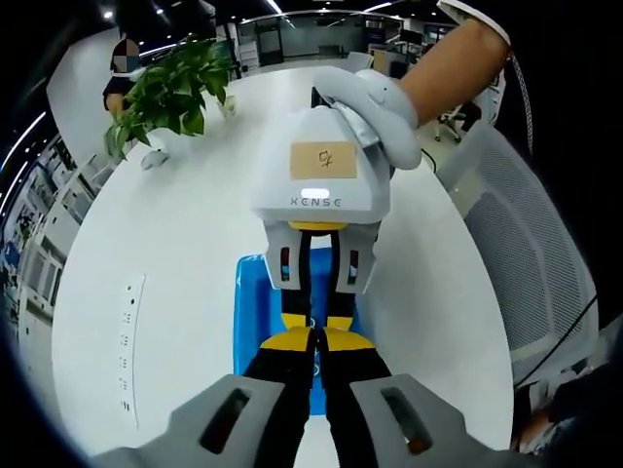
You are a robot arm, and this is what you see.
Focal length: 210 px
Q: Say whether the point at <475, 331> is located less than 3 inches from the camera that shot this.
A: Nope.
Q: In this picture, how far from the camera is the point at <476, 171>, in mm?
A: About 292 millimeters.
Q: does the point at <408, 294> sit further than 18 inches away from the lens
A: Nope.
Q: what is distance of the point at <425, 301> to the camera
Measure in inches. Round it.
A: About 9 inches.
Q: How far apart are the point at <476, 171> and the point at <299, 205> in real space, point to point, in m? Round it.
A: About 0.40 meters.
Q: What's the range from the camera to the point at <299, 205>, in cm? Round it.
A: About 7 centimeters.
